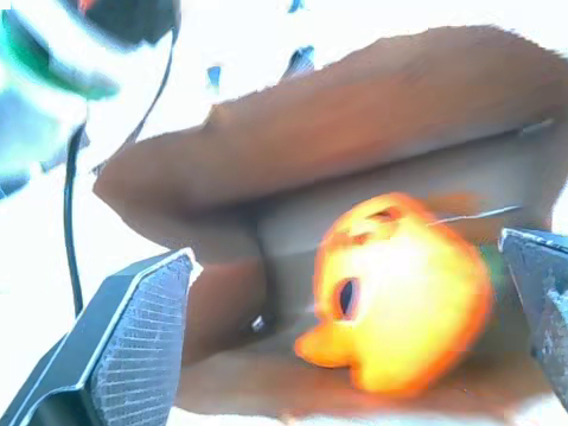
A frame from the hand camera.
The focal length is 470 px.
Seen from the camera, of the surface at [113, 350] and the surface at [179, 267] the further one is the surface at [179, 267].
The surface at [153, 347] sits 79 millimeters from the camera.
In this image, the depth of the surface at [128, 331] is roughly 70 millimeters.
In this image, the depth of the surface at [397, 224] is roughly 195 millimeters.
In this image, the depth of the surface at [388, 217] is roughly 199 millimeters.
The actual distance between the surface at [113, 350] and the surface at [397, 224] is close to 149 millimeters.
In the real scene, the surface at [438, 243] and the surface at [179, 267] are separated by 123 millimeters, point to point.
